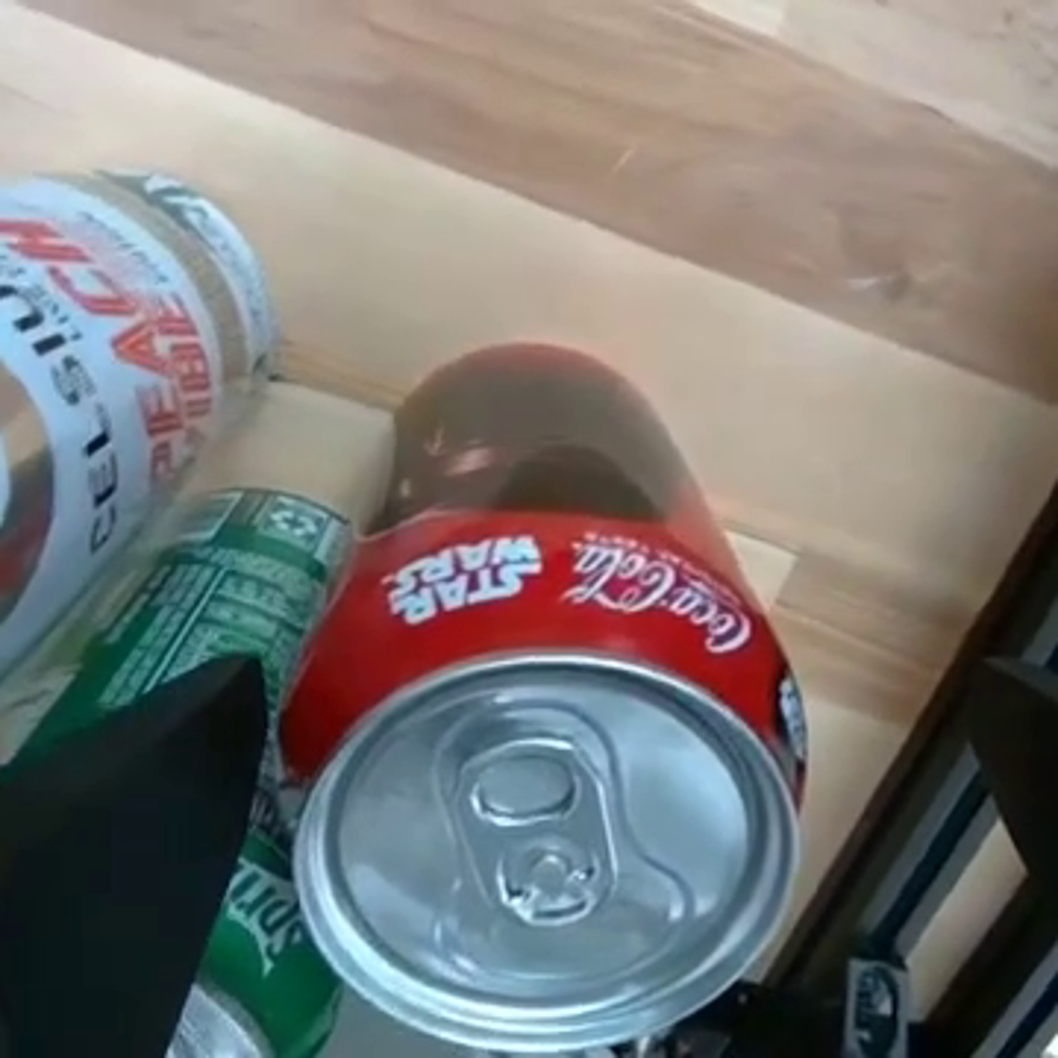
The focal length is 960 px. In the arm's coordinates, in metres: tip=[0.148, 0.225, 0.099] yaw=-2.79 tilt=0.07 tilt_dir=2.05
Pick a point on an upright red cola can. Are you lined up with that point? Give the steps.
Upright red cola can: pixel (551, 780)
Going straight down, the gripper lands at: (645, 687)
Error right in the image ≈ -0.011 m
Error up in the image ≈ -0.007 m
Image right, in the arm's axes = (cos(yaw), sin(yaw)) = (cos(-2.79), sin(-2.79)) = (-0.939, -0.344)
Image up, in the arm's axes = (-sin(yaw), cos(yaw)) = (0.344, -0.939)
Move = error right × image right + error up × image up = -0.011 × (-0.939, -0.344) + (-0.007) × (0.344, -0.939) = (0.008, 0.010) m
New position = tip + move = (0.148, 0.225) + (0.008, 0.010) = (0.156, 0.235) m
Distance to move = √(0.008² + 0.010²) = 0.013 m
Lined up (within 0.02 m)? 0.013 < 0.02, so yes
